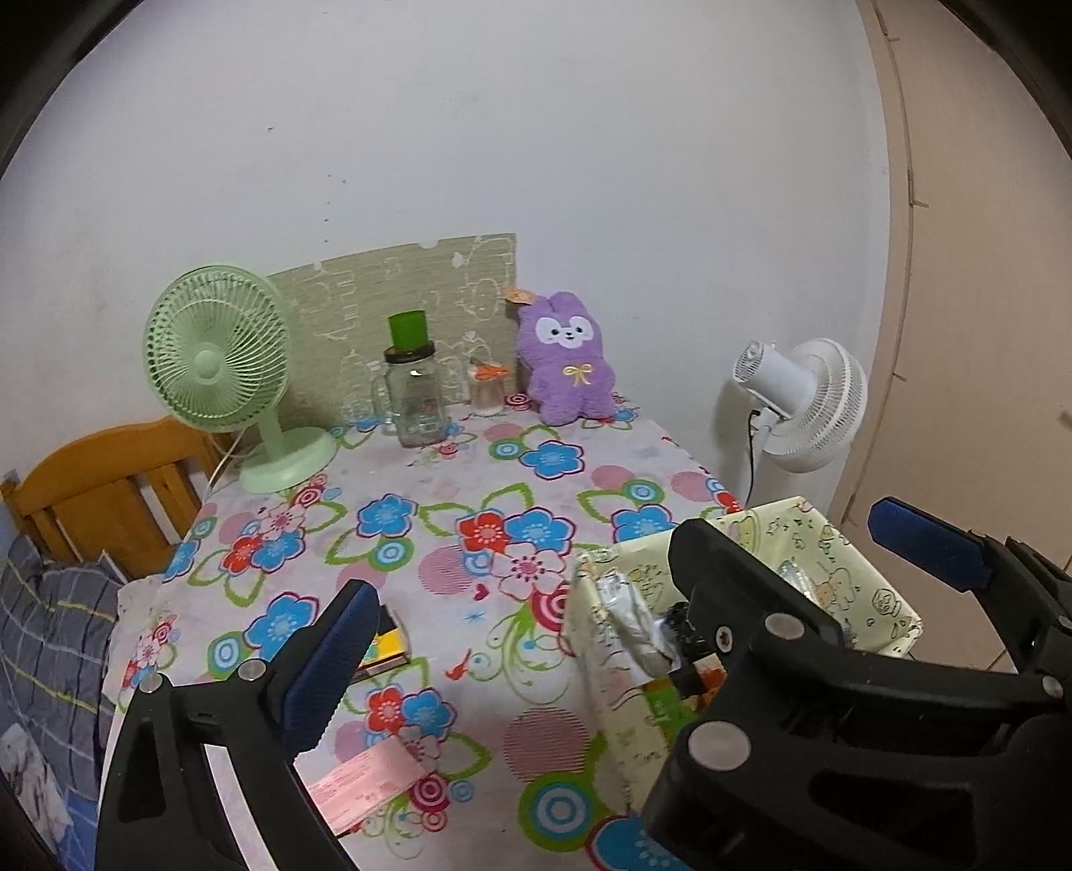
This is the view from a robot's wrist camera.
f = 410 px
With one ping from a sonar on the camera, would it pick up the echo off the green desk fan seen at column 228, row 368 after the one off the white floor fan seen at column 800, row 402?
no
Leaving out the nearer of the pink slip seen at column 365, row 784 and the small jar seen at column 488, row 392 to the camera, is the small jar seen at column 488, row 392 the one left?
yes
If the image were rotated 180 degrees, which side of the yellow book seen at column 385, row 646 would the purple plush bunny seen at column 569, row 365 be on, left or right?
left
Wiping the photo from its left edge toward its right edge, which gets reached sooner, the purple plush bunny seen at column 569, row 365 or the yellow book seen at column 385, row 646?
the yellow book
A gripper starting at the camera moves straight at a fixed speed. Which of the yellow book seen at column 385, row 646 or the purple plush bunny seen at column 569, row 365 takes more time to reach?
the purple plush bunny
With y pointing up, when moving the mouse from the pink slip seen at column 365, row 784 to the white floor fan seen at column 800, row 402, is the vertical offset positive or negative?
positive
